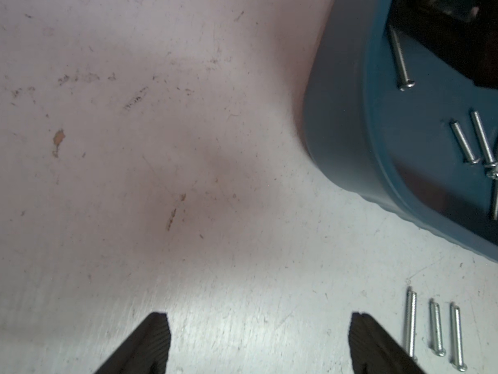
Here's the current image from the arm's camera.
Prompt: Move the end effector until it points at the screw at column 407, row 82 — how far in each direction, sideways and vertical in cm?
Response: Right by 9.9 cm / up by 5.7 cm.

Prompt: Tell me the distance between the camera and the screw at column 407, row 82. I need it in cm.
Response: 18.0 cm.

